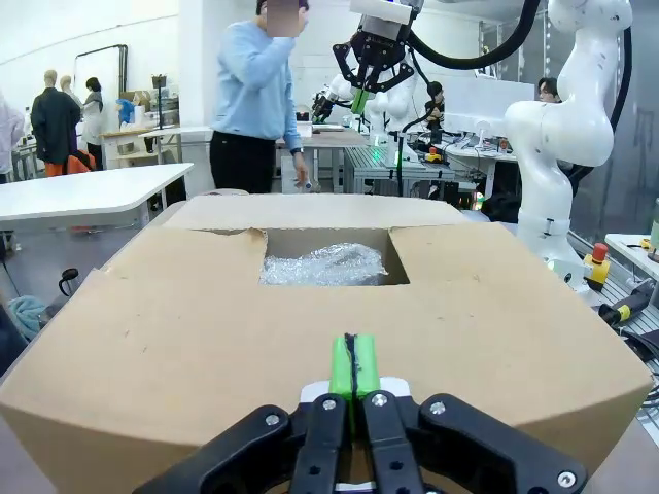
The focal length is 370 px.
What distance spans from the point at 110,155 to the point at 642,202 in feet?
18.400

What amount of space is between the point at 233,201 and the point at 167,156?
4.011 metres

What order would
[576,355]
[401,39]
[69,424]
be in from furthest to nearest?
[401,39] → [576,355] → [69,424]

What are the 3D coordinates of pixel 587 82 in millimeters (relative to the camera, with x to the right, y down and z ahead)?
(501, -327, 541)

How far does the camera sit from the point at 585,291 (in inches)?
27.29

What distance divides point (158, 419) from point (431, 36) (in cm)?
573.7

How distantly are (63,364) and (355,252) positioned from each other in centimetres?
24.0

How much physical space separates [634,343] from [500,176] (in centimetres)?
210.8

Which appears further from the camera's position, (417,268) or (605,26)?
(605,26)

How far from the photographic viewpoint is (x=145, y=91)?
195.69 inches

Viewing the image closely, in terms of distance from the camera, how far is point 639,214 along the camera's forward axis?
252.7 centimetres

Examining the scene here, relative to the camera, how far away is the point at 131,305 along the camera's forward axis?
0.192 m

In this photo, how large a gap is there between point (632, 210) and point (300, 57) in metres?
4.649

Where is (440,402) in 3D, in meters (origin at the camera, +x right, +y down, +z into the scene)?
(0.031, 0.042, 0.096)

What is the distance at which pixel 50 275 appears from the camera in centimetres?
223.3

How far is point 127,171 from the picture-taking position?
1.275 m

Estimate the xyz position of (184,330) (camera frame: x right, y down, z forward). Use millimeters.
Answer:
(-71, 39, 174)

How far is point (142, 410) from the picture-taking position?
12.6 cm

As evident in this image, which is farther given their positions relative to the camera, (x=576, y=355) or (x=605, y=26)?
(x=605, y=26)

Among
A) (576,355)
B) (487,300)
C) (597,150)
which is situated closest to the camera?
(576,355)

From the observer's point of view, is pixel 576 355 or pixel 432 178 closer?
pixel 576 355

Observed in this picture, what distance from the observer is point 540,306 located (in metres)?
0.197

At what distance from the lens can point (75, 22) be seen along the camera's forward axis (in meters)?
4.248
